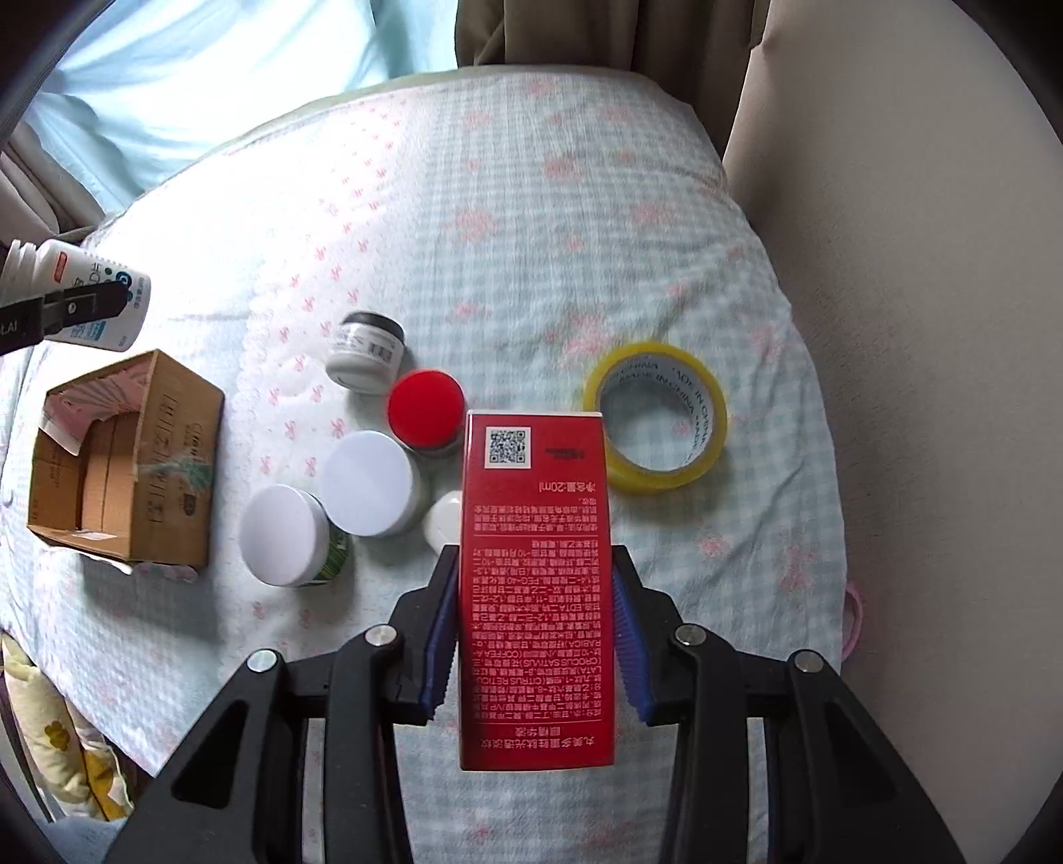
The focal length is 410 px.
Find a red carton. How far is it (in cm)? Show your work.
Pixel: (535, 585)
Opposite edges: (458, 591), (612, 591)
Size in pixels = 612 - 458 = 154 px
Real size ≈ 3.8 cm
Depth = focal length · real size / size in pixels = 410 · 3.8 / 154 = 10.1 cm
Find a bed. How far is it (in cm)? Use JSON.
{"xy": [532, 200], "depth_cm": 33.9}
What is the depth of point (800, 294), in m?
0.454
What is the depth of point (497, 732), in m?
0.083
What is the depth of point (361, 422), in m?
0.299
